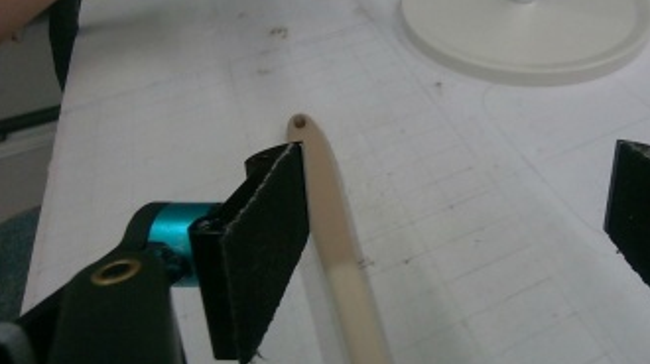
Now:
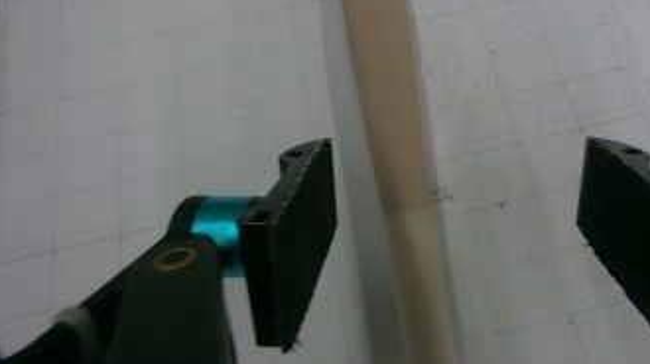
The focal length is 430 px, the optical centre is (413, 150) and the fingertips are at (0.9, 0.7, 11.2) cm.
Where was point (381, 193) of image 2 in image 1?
[323, 266]
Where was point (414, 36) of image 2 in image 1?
[337, 172]
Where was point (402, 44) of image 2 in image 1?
[329, 175]
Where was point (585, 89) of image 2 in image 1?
[450, 183]
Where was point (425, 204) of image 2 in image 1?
[352, 264]
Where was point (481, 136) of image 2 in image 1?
[388, 222]
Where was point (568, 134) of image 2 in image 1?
[444, 211]
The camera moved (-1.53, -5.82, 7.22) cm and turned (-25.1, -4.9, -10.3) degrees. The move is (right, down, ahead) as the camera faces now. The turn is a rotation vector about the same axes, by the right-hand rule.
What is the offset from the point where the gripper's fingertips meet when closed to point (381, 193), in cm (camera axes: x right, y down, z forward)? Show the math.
Match in image 1: (323, 266)
Lens distortion: small
With the camera's turn undone = (323, 266) rotated by (25.1, 4.9, 10.3) degrees = (360, 61)
Disparity in y = 61 - 193 = -132 px
Pixels from centre = 61 - 150 = -89 px
Depth = (focal length * move down - pixels from centre * move ahead) / disparity = (430 * (-5.82) - (-89) * 7.22) / (-132) = (-2502.6 - (-642.58)) / (-132) = -1860.02 / (-132) = 14.1 cm
Right of the camera = (x - centre x) * depth / focal length = (381 - 413) * 14.1 / 430 = -1.0 cm
Down from the camera = (y - centre y) * depth / focal length = (193 - 150) * 14.1 / 430 = 1.4 cm
From the fingertips = (right, down, depth) - fingertips = (-1.0, 1.4, 14.1) - (0.9, 0.7, 11.2) = (-1.9, 0.7, 2.9) cm
Is that point where the fingertips would close? no
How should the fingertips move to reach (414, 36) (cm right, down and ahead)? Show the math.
Match in image 1: (337, 172)
Lens distortion: small
With the camera's turn undone = (337, 172) rotated by (25.1, 4.9, 10.3) degrees = (385, -36)
Disparity in y = -36 - 36 = -72 px
Pixels from centre = -36 - 150 = -186 px
Depth = (focal length * move down - pixels from centre * move ahead) / disparity = (430 * (-5.82) - (-186) * 7.22) / (-72) = (-2502.6 - (-1342.92)) / (-72) = -1159.68 / (-72) = 16.1 cm
Right of the camera = (x - centre x) * depth / focal length = (414 - 413) * 16.1 / 430 = 0.0 cm
Down from the camera = (y - centre y) * depth / focal length = (36 - 150) * 16.1 / 430 = -4.3 cm
From the fingertips = (right, down, depth) - fingertips = (0.0, -4.3, 16.1) - (0.9, 0.7, 11.2) = (-0.9, -5.0, 4.9) cm
Is that point where the fingertips would close? no
